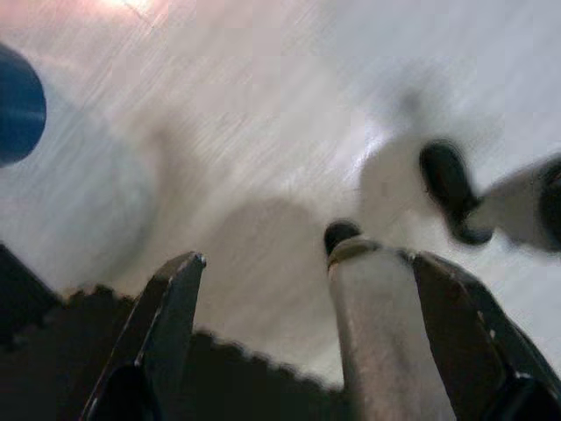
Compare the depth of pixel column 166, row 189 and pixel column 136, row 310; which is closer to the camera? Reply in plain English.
Pixel column 136, row 310, it seems.
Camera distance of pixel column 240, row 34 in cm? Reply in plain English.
The depth is 58.2 cm.
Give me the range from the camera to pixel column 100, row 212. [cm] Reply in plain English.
Estimated at 64.5 cm.
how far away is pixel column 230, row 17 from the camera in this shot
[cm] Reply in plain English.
Close to 58.1 cm.
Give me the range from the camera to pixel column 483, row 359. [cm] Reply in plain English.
7.3 cm.
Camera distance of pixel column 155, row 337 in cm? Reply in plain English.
That's 7.3 cm.
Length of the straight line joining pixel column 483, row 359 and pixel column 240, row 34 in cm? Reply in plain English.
roughly 61.0 cm
